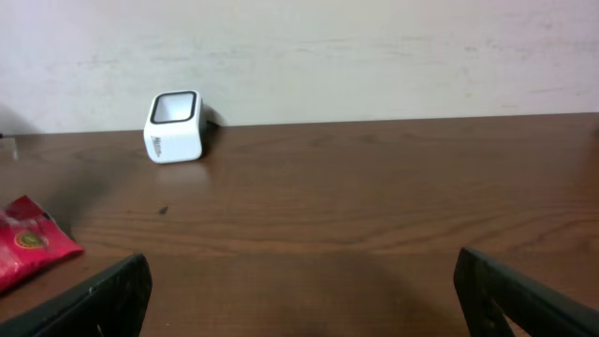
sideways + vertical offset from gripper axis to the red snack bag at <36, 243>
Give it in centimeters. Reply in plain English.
Aligning the claw with the red snack bag at <36, 243> in gripper coordinates takes 27.2 cm left and 13.1 cm down.

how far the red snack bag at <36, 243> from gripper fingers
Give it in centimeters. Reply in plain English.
The red snack bag at <36, 243> sits 35.1 cm from the gripper's fingertips.

